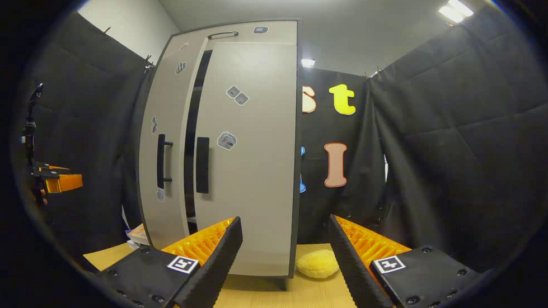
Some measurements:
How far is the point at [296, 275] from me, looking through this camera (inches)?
23.6 inches.
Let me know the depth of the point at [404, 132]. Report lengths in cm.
78.2 centimeters.
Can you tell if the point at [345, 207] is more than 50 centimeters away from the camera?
Yes.
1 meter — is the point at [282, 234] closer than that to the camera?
Yes.
